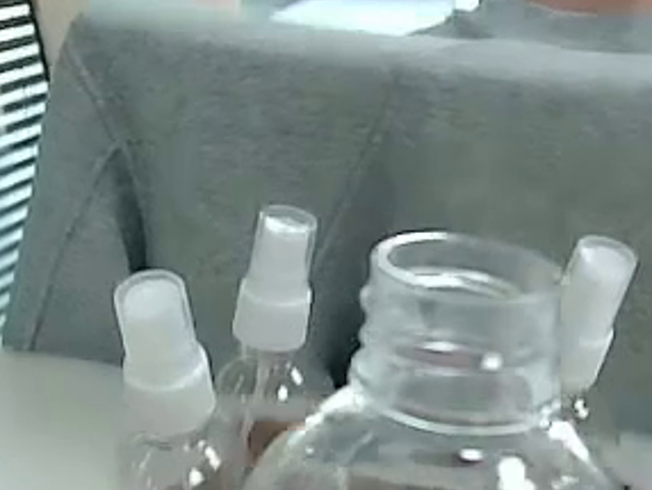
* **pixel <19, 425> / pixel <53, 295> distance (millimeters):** 79
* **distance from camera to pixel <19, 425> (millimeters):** 514
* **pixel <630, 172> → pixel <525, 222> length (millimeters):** 48
